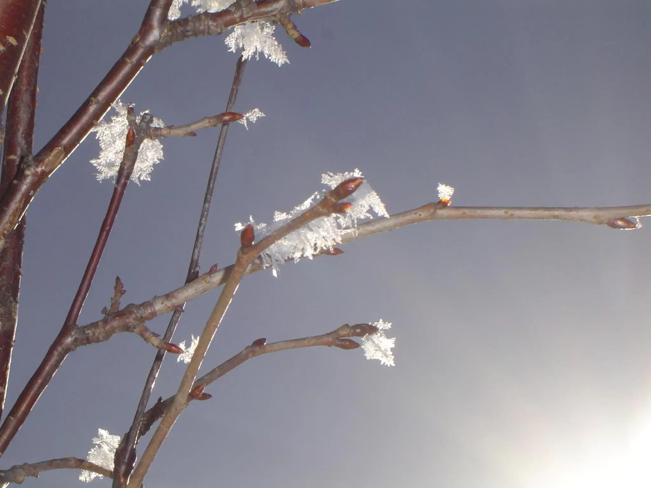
[request] width of the frosted twig at x=254, y=353, in inches?
[reply] Around 0.2 in.
